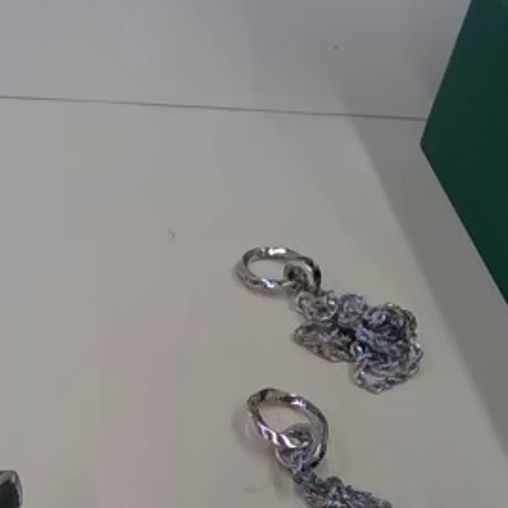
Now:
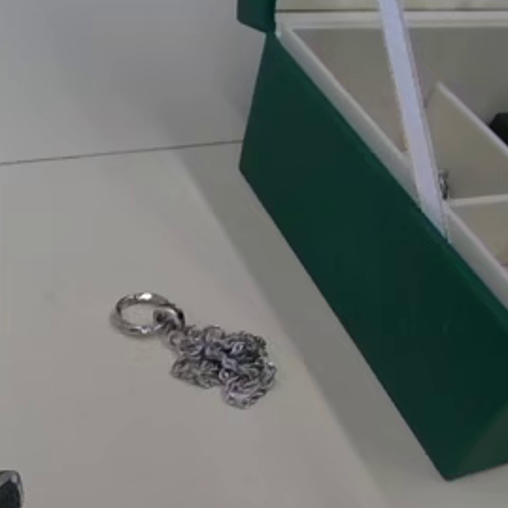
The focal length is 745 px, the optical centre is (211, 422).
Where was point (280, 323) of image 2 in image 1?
[438, 309]
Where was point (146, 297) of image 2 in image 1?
[279, 252]
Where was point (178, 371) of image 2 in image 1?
[301, 336]
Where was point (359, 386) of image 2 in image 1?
out of view
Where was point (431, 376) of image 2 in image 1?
out of view
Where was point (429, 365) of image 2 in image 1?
out of view
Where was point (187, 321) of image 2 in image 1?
[324, 285]
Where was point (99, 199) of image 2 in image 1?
[252, 151]
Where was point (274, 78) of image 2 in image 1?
[481, 26]
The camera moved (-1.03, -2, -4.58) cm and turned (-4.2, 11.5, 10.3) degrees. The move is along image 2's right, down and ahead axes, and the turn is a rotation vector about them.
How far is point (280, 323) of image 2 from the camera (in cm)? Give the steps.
Same point in image 1: (438, 309)
Lens distortion: small
With the camera's turn undone = (438, 309) rotated by (4.2, -11.5, -10.3) degrees = (257, 233)
Parallax in y = 233 − 323 = -90 px
Pixels from centre = 233 − 422 = -189 px
Depth = (focal length × move down − pixels from centre × move ahead) / parallax = (745 × (-2) − (-189) × (-4.58)) / (-90) = (-1490 − 865.62) / (-90) = -2355.62 / (-90) = 26.2 cm
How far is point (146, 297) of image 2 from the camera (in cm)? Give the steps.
Same point in image 1: (279, 252)
Lens distortion: small
With the camera's turn undone = (279, 252) rotated by (4.2, -11.5, -10.3) degrees = (92, 196)
Parallax in y = 196 − 297 = -101 px
Pixels from centre = 196 − 422 = -226 px
Depth = (focal length × move down − pixels from centre × move ahead) / parallax = (745 × (-2) − (-226) × (-4.58)) / (-101) = (-1490 − 1035.08) / (-101) = -2525.08 / (-101) = 25.0 cm
